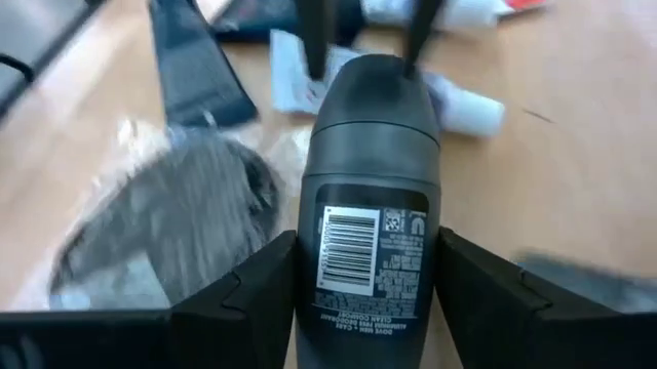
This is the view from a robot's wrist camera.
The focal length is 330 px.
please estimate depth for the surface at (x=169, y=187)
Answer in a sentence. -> The camera is 13.3 cm from the surface at (x=169, y=187).
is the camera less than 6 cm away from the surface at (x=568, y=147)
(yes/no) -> No
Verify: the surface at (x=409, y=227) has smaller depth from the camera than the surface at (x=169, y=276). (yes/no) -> Yes
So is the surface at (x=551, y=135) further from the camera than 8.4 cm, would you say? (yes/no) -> Yes
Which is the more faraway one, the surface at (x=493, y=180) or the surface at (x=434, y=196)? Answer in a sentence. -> That would be the surface at (x=493, y=180).
